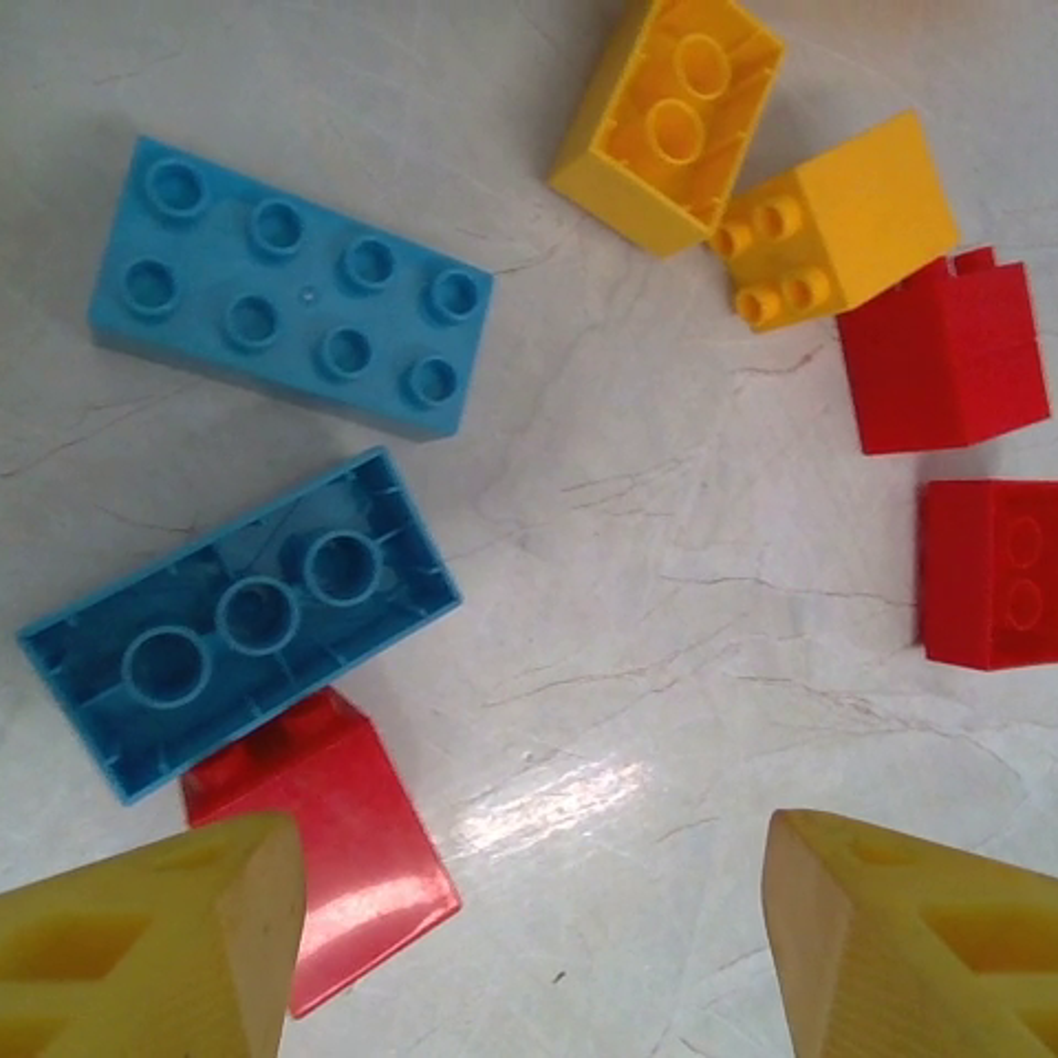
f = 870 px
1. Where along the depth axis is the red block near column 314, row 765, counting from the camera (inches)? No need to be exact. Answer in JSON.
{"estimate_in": 5}
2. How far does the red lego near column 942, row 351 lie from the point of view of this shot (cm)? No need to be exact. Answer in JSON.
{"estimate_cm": 20}
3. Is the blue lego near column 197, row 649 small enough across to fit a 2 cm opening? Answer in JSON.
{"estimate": false}
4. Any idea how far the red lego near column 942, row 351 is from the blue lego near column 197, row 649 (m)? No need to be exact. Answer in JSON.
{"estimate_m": 0.17}
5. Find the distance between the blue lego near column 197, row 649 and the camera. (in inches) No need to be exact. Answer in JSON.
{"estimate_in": 5}
